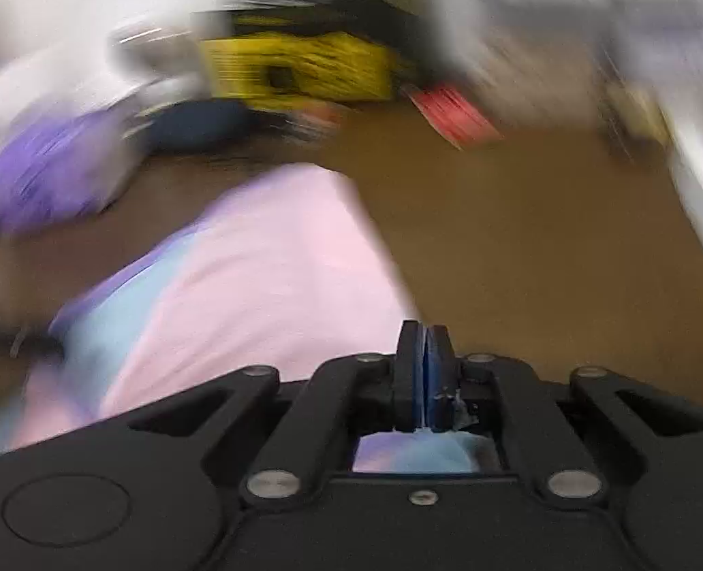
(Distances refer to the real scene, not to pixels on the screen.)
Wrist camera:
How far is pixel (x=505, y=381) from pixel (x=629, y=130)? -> It comes to 317 millimeters.
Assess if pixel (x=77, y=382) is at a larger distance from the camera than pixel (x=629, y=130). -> No
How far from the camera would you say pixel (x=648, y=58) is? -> Maybe 289 millimeters.
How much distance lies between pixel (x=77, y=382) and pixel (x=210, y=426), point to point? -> 228 millimeters
